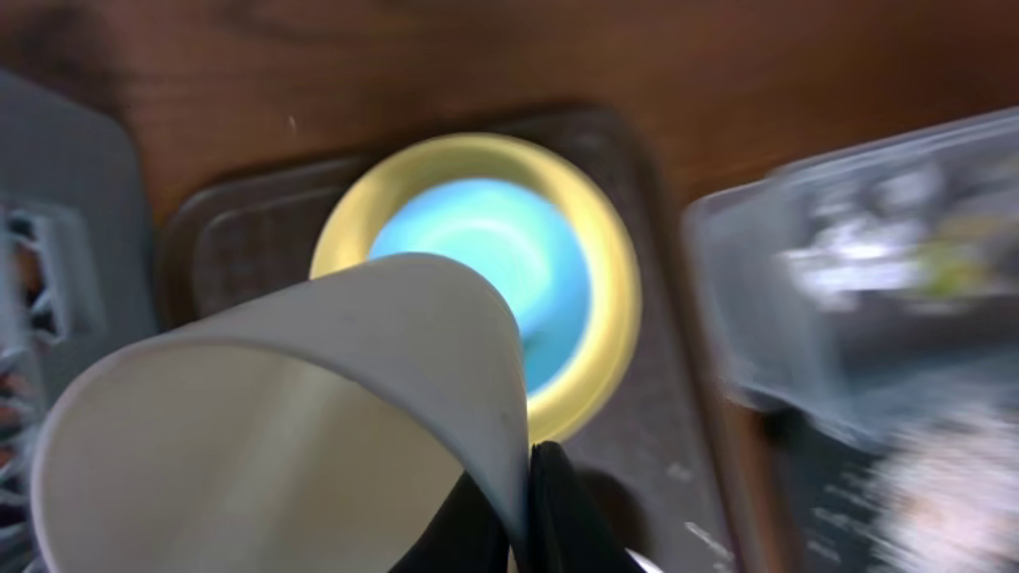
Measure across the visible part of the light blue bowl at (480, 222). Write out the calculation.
Actual span ≈ 12.4 cm
Opposite edges: (418, 196), (582, 333)
Span in the image = √((582 − 418)² + (333 − 196)²) = 214 px
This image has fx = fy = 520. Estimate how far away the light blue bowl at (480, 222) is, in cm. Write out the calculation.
Distance from the camera = focal length × actual span ÷ span in the image = 520 × 12.4 ÷ 214 = 30.1 cm
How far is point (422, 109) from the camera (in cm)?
31.9
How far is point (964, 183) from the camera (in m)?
0.338
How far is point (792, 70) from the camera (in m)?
0.346
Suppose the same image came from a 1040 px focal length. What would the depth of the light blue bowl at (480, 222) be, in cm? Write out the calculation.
Distance from the camera = focal length × actual span ÷ span in the image = 1040 × 12.4 ÷ 214 = 60.3 cm
